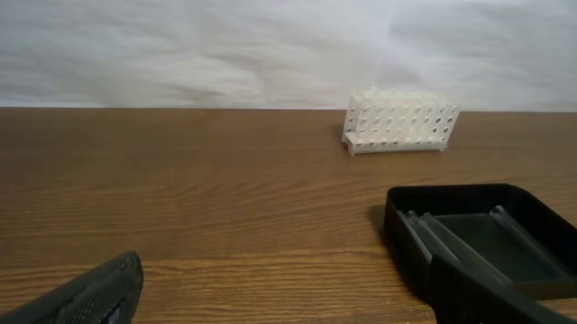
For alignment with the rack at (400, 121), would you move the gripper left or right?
Right

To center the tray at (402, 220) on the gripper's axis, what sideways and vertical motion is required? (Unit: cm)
Right 11.5 centimetres / down 10.7 centimetres

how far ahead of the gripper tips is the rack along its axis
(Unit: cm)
~37.3 centimetres

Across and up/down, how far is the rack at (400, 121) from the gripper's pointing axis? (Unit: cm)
Right 17.4 centimetres / down 7.1 centimetres

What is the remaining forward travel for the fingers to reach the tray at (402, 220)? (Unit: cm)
~16.8 centimetres

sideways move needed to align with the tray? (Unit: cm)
Right 11.5 centimetres

